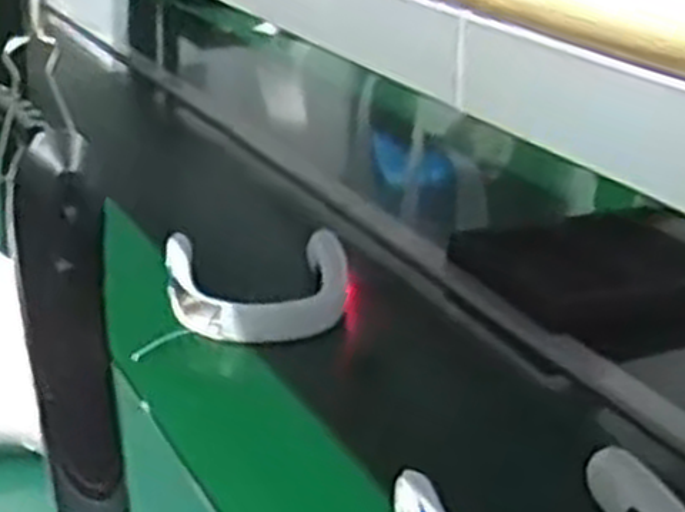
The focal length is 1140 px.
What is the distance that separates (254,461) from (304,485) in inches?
2.27

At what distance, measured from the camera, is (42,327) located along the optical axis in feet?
1.488

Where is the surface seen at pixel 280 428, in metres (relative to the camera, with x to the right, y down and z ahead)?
(-0.066, 0.182, 1.190)

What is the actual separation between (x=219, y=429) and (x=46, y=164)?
2.559 ft

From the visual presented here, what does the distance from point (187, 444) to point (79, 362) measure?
2.362ft

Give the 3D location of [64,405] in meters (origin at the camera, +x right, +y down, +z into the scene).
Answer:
(-0.115, 0.062, 0.463)

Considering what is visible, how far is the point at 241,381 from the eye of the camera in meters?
1.207

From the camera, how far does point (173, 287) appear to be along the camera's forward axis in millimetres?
1273

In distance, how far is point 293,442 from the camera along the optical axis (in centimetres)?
118.1

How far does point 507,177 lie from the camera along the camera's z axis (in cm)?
235.3

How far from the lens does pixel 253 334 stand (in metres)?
1.228

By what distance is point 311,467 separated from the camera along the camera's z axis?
117.1 centimetres

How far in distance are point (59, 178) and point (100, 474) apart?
5.07 inches

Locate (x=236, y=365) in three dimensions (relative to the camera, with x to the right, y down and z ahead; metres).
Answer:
(-0.115, 0.118, 1.216)

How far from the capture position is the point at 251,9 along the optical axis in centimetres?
282.6

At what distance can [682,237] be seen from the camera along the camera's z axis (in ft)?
4.940
